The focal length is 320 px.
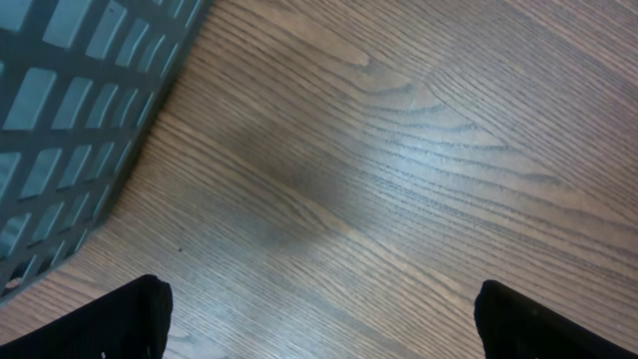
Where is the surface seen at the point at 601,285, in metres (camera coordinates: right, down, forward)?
(0.242, 0.091, 0.276)

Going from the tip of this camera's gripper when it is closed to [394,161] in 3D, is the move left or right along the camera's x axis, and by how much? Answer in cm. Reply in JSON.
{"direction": "right", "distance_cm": 6.1}

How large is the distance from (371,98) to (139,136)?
180mm

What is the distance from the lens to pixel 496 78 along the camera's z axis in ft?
0.844

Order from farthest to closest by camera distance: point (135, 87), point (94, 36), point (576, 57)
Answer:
1. point (576, 57)
2. point (135, 87)
3. point (94, 36)

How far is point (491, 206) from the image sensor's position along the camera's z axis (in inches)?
10.62

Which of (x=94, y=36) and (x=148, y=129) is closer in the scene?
(x=94, y=36)

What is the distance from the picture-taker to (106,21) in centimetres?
14.0

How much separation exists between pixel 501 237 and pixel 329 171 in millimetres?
157

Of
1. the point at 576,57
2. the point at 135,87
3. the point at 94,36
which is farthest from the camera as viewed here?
the point at 576,57

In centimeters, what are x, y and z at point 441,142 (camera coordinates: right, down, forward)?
(9.8, -3.1, 26.4)

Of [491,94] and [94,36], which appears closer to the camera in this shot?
[94,36]

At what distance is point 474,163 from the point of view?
26.6 centimetres

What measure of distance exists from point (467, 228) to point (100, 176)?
10.92 inches

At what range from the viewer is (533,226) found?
27.1 cm

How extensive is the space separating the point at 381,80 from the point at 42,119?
0.214 metres

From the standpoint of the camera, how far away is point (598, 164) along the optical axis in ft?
0.866

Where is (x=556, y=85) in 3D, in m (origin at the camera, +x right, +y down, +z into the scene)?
(0.189, -0.076, 0.257)

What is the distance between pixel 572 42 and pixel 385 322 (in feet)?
0.904

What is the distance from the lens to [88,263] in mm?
283

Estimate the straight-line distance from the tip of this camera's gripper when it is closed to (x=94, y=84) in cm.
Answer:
14.7

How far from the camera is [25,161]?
0.453ft

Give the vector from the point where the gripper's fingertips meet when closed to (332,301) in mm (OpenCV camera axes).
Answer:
(11, 73, 187)

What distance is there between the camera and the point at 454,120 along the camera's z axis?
262mm

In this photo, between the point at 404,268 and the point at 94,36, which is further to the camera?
the point at 404,268

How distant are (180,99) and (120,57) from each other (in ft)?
0.335

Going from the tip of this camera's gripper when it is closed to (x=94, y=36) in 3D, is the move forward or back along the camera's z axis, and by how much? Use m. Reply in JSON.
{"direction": "forward", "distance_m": 0.043}
